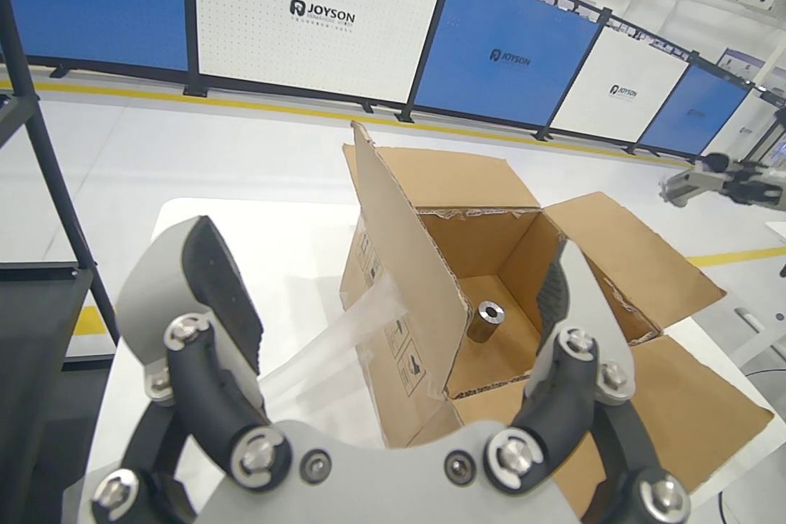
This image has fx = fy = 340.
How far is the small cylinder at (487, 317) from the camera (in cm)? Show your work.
Actual size ≈ 6.2 cm
Endpoints: (473, 341), (496, 304)
Size in pixels = √((496 - 473)² + (341 - 304)²) = 44 px
Distance = focal length × actual size / size in pixels = 340 × 6.2 / 44 = 47.9 cm
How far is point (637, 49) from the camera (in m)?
2.84
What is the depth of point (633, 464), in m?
0.07
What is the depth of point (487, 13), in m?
2.35
